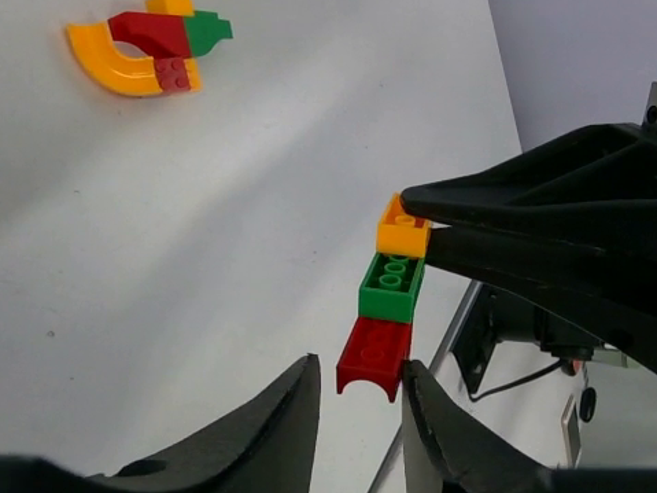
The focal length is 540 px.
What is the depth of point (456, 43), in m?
0.555
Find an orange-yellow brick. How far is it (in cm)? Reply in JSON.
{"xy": [403, 235], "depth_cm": 16.9}
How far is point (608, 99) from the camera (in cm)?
68.5
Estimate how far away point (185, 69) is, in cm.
26.6
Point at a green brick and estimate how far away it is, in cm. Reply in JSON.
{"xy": [391, 283], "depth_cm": 15.9}
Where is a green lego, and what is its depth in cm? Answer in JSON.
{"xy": [206, 29], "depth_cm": 27.7}
